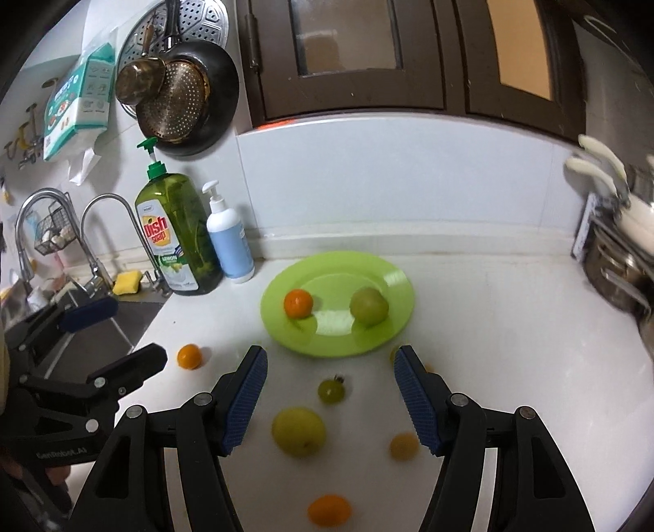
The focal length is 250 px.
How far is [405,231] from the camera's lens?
1.432 ft

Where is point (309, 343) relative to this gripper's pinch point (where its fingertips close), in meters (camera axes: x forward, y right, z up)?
(0.175, -0.027, -0.040)

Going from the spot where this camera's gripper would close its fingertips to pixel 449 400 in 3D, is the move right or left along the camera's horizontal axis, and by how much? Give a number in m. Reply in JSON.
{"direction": "right", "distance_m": 0.039}

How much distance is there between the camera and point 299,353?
12.22 inches

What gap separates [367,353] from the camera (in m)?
0.298

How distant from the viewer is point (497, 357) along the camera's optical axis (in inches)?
10.19

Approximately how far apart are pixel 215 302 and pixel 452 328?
380 millimetres

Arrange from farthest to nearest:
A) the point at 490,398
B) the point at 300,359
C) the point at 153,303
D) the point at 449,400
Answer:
the point at 153,303, the point at 300,359, the point at 490,398, the point at 449,400

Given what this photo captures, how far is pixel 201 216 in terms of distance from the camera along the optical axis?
0.388m

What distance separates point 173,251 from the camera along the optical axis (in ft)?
1.196

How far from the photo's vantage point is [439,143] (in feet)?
1.116

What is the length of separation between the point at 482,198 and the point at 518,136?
0.478 ft

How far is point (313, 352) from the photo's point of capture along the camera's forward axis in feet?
0.938

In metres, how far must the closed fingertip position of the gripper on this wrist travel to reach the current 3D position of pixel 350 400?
0.154

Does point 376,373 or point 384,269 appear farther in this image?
point 384,269

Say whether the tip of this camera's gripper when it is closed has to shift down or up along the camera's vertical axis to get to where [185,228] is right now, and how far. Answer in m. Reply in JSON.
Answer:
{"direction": "up", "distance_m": 0.122}

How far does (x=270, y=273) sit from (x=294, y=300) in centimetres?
14.6

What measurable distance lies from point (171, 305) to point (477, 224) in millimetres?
608

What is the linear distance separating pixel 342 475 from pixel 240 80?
589mm

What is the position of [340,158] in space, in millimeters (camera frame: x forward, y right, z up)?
(379, 17, 202)

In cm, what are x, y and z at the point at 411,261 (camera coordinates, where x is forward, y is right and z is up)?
(44.2, 14.7, 3.6)

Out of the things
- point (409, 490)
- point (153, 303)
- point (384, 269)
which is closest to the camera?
point (409, 490)

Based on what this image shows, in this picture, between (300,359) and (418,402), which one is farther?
(300,359)

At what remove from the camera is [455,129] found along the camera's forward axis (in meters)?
0.319

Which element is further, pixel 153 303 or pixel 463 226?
pixel 153 303

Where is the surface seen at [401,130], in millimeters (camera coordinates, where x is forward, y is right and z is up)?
(336, 112, 239)

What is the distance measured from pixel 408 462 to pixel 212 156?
53.2 centimetres
